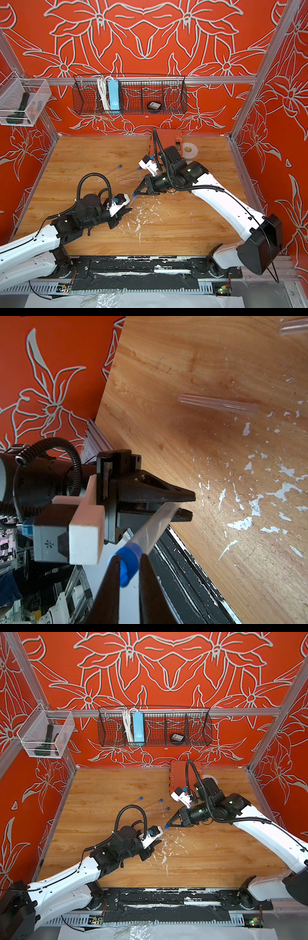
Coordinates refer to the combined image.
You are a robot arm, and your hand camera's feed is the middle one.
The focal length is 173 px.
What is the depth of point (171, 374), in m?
0.367
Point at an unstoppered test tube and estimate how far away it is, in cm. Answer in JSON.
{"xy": [217, 404], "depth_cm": 29.3}
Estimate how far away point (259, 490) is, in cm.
24.8
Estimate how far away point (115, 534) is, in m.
0.171
